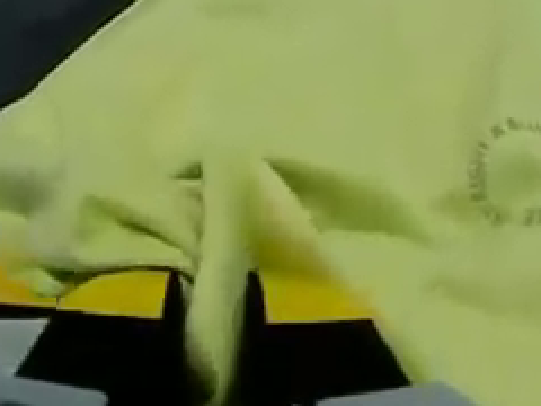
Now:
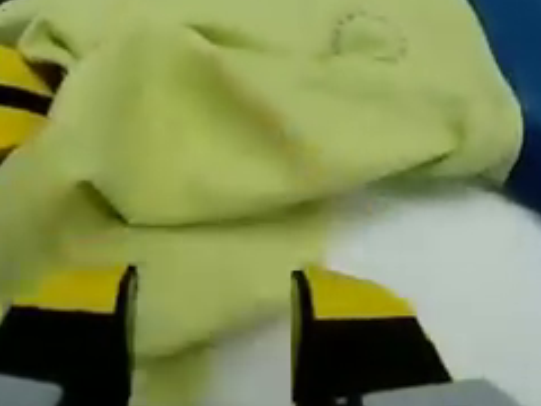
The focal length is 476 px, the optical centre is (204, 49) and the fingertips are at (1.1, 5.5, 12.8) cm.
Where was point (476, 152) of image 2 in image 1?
out of view
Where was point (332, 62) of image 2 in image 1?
[477, 226]
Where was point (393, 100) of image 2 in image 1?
out of view
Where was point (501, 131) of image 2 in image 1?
out of view
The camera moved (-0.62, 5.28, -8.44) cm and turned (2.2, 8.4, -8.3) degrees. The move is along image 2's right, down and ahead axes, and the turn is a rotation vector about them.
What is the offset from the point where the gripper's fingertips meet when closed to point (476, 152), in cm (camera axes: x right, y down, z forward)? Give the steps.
In image 1: out of view, so can't triangulate
Depth by eye: about 14.4 cm
Right of the camera: about 9.5 cm
Down from the camera: about 3.6 cm
Offset = (right, down, depth) - fingertips = (9.5, 3.6, 14.4) - (1.1, 5.5, 12.8) = (8.4, -1.9, 1.6) cm
If I closed now, would that point be between the fingertips? no
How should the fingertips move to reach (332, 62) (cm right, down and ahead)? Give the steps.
In image 1: (477, 226)
Lens distortion: too large to triangulate
Depth by eye: about 19.7 cm
Right of the camera = (x - centre x) * depth / focal length = (332 - 204) * 19.7 / 476 = 5.3 cm
Down from the camera = (y - centre y) * depth / focal length = (62 - 49) * 19.7 / 476 = 0.5 cm
Offset = (right, down, depth) - fingertips = (5.3, 0.5, 19.7) - (1.1, 5.5, 12.8) = (4.2, -5.0, 6.9) cm
If I closed now, would that point be between the fingertips? no
